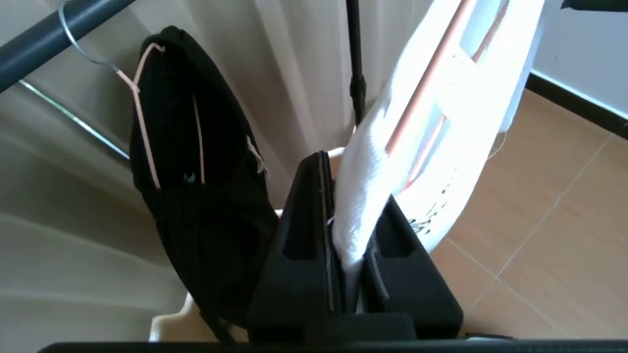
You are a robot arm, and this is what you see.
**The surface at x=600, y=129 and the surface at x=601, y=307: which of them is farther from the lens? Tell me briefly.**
The surface at x=600, y=129, by depth.

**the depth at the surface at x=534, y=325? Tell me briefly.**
It's 108.1 cm away.

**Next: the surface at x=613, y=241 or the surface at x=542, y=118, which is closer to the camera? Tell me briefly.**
The surface at x=613, y=241 is in front.

